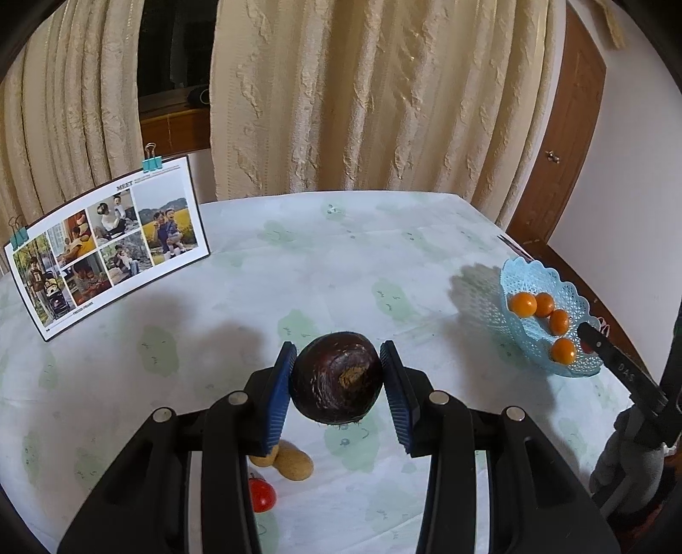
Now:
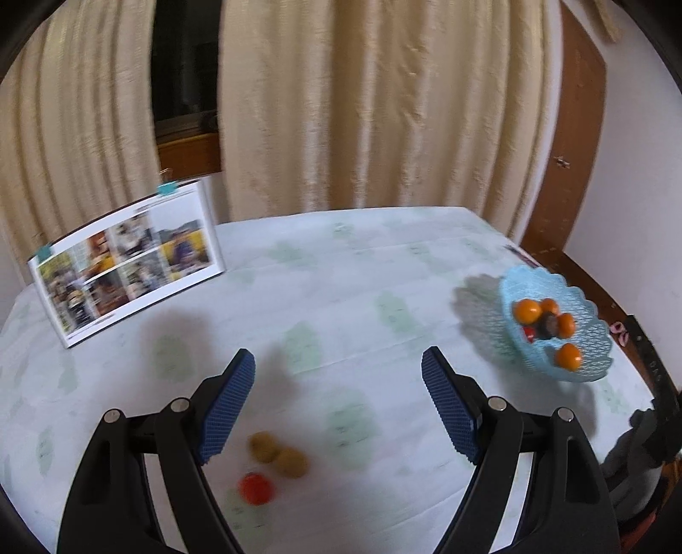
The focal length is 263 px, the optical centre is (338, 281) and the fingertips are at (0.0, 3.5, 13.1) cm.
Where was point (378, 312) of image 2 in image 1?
[376, 299]
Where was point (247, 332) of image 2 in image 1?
[238, 320]
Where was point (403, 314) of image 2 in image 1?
[400, 302]
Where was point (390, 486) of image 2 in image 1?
[397, 484]
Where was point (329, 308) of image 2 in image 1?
[324, 295]
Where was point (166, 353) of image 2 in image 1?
[150, 344]
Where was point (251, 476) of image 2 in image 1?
[252, 481]
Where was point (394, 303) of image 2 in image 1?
[391, 291]
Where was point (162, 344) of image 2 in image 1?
[146, 335]
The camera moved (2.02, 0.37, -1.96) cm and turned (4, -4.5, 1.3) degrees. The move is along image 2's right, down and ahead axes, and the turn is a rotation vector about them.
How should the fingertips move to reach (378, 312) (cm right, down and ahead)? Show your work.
Same point in image 1: (376, 299)
Lens distortion: small
Corrected for the turn = (376, 299) rotated by (-4, 4.5, -1.3) degrees = (398, 317)
Parallax in x = 398 − 378 = 20 px
Pixels from centre = 398 − 338 = 60 px
Depth = (focal length × move right − pixels from centre × move ahead) / parallax = (263 × 2.02 − 60 × (-1.96)) / 20 = (531.26 − (-117.6)) / 20 = 648.86 / 20 = 32.4 cm
Right of the camera = (x − centre x) × depth / focal length = (378 − 338) × 32.4 / 263 = 4.9 cm
Down from the camera = (y − centre y) × depth / focal length = (312 − 281) × 32.4 / 263 = 3.8 cm
From the fingertips = (right, down, depth) − fingertips = (4.9, 3.8, 32.4) − (0.0, 3.5, 13.1) = (4.9, 0.3, 19.3) cm
Between the fingers? no
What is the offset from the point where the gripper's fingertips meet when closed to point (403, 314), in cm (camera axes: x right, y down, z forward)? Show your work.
Same point in image 1: (400, 302)
Lens distortion: small
Corrected for the turn = (400, 302) rotated by (-4, 4.5, -1.3) degrees = (424, 320)
Parallax in x = 424 − 403 = 21 px
Pixels from centre = 424 − 338 = 86 px
Depth = (focal length × move right − pixels from centre × move ahead) / parallax = (263 × 2.02 − 86 × (-1.96)) / 21 = (531.26 − (-168.56)) / 21 = 699.82 / 21 = 33.3 cm
Right of the camera ≈ 8.4 cm
Down from the camera ≈ 4.3 cm
From the fingertips = (right, down, depth) − fingertips = (8.4, 4.3, 33.3) − (0.0, 3.5, 13.1) = (8.4, 0.8, 20.2) cm
Between the fingers? no
